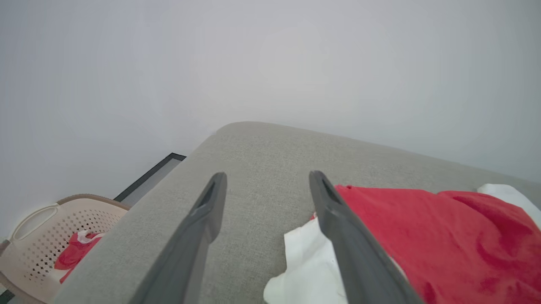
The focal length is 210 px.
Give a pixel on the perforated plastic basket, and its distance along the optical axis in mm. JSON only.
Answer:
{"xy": [97, 217], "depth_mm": 583}

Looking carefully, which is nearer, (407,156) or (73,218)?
(407,156)

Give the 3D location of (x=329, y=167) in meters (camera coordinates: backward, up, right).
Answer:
(-0.352, -0.036, 0.103)

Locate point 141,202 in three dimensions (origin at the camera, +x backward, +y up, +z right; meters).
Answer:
(-0.301, -0.082, -0.186)

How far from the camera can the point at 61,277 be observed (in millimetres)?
483

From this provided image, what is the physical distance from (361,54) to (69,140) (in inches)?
30.15

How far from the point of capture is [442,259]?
0.206 m

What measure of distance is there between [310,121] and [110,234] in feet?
1.706

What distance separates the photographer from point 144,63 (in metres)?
0.674

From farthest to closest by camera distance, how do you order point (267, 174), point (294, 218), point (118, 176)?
point (118, 176)
point (267, 174)
point (294, 218)

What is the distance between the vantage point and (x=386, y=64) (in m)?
0.490

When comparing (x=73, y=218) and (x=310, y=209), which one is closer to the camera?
(x=310, y=209)

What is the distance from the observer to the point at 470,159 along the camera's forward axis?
55.2 centimetres

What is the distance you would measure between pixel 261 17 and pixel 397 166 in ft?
1.497

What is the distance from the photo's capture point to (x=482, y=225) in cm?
22.2

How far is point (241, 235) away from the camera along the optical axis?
0.243 meters

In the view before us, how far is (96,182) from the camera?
62.0 cm

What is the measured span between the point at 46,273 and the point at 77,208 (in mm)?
172
